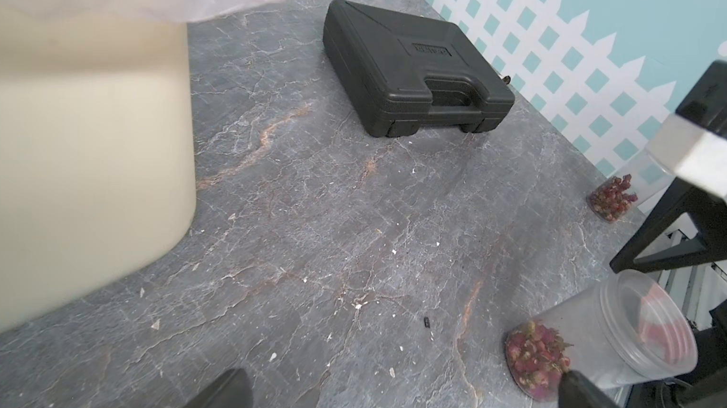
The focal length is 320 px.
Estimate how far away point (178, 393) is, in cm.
19.2
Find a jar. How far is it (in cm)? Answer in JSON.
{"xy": [616, 332], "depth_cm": 20.7}
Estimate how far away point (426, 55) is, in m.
0.424
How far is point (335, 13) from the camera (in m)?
0.407
